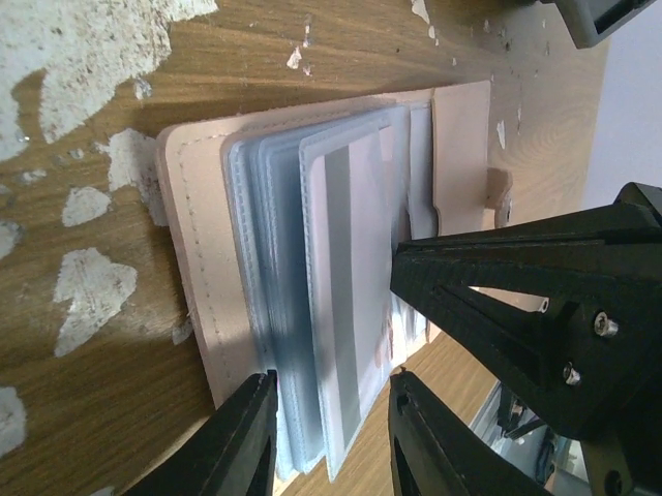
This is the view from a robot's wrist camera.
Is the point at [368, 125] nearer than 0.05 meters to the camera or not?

nope

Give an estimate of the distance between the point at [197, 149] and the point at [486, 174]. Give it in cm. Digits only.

14.9

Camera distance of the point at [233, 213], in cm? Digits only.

8.4

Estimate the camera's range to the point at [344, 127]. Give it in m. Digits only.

0.098

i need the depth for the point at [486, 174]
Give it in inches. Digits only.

7.4

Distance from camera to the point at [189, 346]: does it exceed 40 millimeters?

yep

